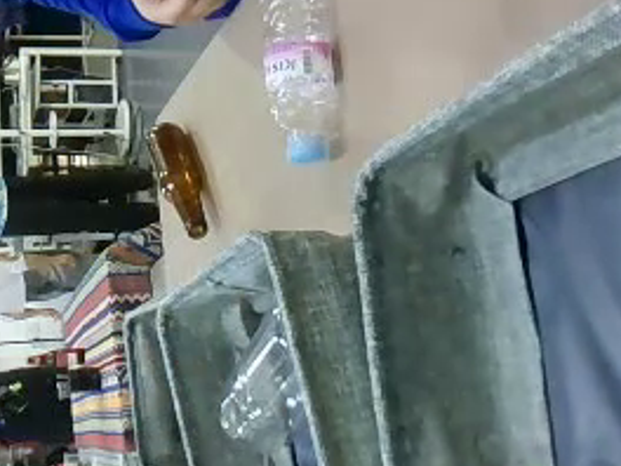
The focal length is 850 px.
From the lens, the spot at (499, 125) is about 41.5 cm away.
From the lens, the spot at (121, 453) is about 229.6 cm away.
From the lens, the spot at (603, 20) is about 28.6 cm away.
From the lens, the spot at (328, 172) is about 71.0 cm away.
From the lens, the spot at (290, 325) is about 53.3 cm away.
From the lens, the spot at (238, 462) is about 77.7 cm away.
